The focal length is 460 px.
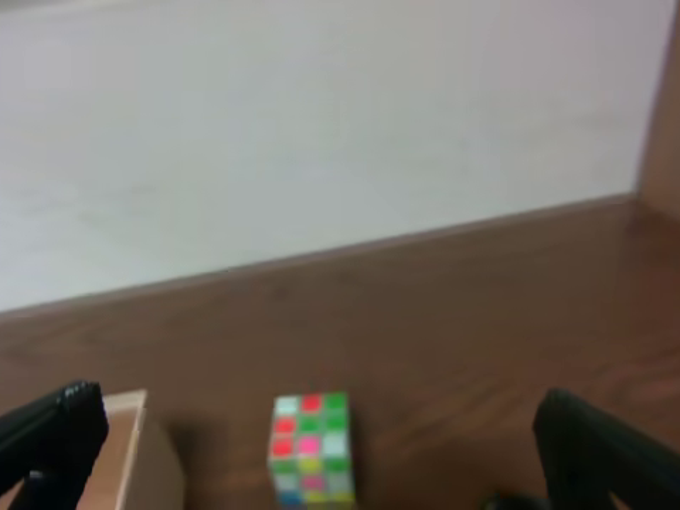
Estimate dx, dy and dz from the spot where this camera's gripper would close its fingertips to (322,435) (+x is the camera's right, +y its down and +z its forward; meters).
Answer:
(-0.007, 0.095, 0.234)

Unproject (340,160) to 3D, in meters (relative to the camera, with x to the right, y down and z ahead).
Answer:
(0.000, -0.124, 0.604)

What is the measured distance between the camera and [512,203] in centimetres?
68.8

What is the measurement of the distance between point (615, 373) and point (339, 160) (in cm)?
38.3

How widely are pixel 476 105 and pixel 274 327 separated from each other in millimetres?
384

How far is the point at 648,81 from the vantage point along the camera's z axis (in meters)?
0.636

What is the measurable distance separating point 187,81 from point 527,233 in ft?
1.595

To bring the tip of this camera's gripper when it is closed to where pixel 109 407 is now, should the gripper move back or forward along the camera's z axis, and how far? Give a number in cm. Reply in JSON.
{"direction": "forward", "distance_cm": 22.3}

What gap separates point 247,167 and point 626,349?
460 millimetres

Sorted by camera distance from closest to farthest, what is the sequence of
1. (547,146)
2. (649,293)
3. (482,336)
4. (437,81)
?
(482,336) < (649,293) < (437,81) < (547,146)

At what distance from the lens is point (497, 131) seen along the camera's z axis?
2.061ft

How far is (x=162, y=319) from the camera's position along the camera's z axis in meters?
0.562

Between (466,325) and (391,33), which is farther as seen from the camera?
(391,33)

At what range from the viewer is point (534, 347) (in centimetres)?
46.0

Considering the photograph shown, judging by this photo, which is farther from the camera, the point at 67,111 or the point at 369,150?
the point at 369,150

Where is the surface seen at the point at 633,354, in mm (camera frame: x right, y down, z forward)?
(272, 93, 439)

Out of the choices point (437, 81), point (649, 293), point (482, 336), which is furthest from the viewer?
point (437, 81)

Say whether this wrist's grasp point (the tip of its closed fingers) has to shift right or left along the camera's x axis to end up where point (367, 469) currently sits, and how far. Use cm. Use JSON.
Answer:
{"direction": "right", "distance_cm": 2.7}

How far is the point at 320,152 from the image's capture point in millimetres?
593

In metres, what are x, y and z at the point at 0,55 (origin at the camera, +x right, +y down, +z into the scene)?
(-0.365, -0.215, 0.470)

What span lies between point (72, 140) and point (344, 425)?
455mm

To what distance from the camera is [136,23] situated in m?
0.483

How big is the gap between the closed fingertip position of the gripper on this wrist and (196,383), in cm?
40.5

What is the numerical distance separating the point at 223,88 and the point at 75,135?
0.600ft

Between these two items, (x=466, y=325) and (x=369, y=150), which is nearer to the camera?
(x=466, y=325)

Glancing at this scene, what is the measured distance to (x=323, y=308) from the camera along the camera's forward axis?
0.549m

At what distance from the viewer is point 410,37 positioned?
1.798ft
